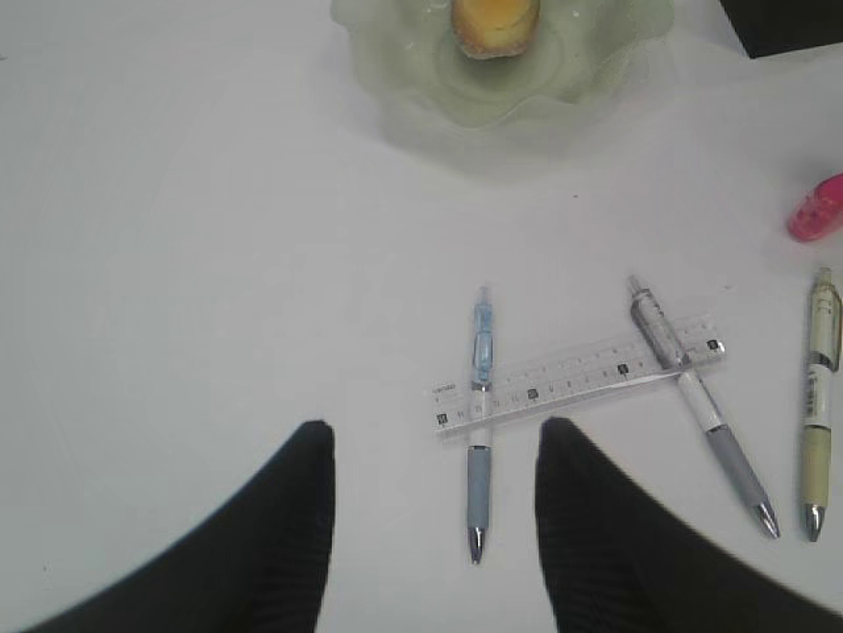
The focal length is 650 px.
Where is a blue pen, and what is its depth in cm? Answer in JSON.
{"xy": [480, 409], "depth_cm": 34.4}
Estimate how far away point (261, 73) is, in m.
0.49
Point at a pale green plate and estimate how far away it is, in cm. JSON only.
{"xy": [407, 92], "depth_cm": 44.9}
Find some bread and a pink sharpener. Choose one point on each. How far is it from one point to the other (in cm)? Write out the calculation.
Bread: pixel (493, 25), depth ≈ 40.8 cm
Pink sharpener: pixel (817, 210), depth ≈ 36.1 cm
Difference in the image plane ≈ 21.2 cm
Depth difference = 40.8 - 36.1 = 4.7 cm
Distance = √(difference in the image plane² + depth difference²) = √(21.2² + 4.7²) = 21.7 cm
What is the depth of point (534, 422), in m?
0.35
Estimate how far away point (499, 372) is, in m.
0.36
